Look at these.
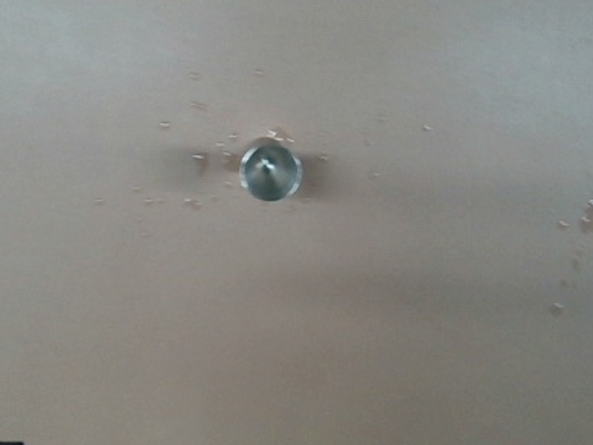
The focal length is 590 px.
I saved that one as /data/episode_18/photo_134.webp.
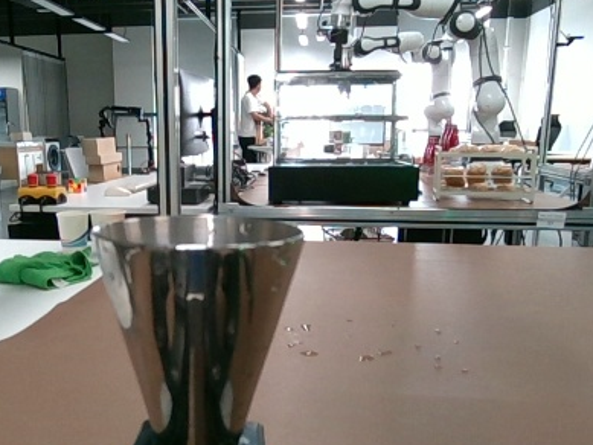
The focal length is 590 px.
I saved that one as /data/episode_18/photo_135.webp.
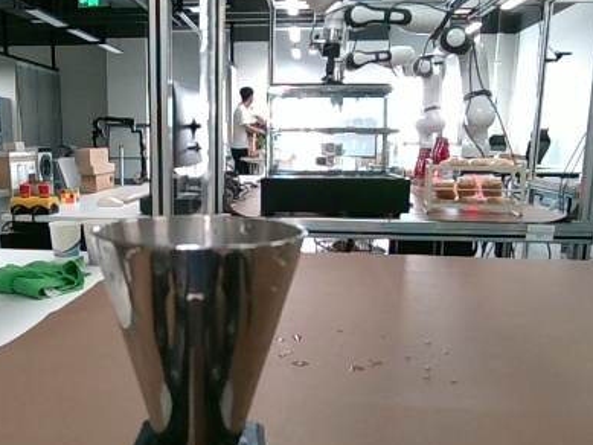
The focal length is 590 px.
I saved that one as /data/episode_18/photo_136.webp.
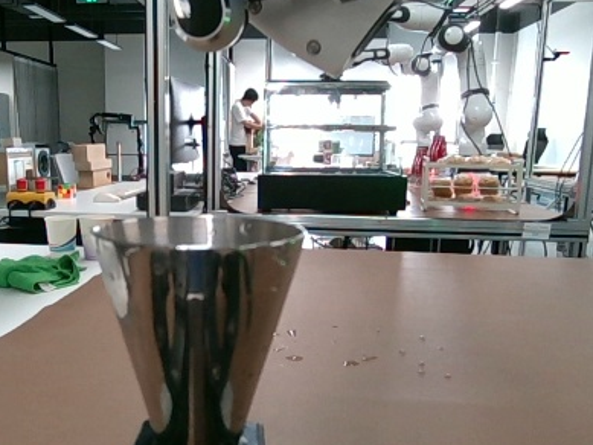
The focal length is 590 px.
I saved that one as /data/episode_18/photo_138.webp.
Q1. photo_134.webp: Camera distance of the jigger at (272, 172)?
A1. 49.2 centimetres

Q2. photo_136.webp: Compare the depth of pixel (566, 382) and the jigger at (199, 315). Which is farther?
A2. pixel (566, 382)

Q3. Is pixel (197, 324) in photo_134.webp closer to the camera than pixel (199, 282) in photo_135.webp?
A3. no

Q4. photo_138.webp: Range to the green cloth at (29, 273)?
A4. 94.5 centimetres

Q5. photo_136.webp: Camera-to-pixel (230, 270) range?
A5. 11.4 centimetres

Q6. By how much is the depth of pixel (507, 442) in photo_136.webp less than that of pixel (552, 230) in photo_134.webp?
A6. 14.4 centimetres

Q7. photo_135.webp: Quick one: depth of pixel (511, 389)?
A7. 57.9 centimetres

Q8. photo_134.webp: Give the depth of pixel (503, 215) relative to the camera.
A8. 63.3 centimetres

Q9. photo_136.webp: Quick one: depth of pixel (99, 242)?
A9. 11.9 centimetres

